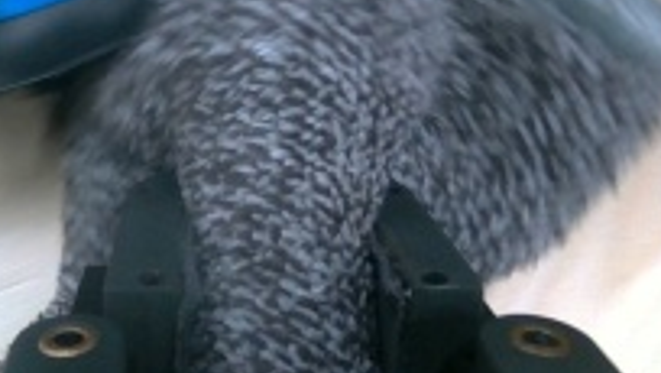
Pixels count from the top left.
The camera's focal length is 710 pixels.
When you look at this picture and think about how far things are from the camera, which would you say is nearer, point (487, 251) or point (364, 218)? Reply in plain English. Of point (487, 251) and point (364, 218), the shallower in depth is point (364, 218).
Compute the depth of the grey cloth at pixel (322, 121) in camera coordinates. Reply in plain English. The camera sees the grey cloth at pixel (322, 121) at a depth of 8 cm.
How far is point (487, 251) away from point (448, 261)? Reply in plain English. In the real scene, point (487, 251) and point (448, 261) are separated by 3 cm, point to point.
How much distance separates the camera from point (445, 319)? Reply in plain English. From the lens, point (445, 319) is about 7 cm away.
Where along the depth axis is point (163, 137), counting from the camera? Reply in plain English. Point (163, 137) appears at a camera distance of 8 cm.
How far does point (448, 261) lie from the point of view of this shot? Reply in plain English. Looking through the camera, point (448, 261) is about 7 cm away.
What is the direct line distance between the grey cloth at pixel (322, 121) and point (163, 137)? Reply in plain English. Straight-line distance, the grey cloth at pixel (322, 121) to point (163, 137): 2 cm.
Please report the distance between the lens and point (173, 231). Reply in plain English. From the viewpoint of this photo, point (173, 231) is 7 cm away.
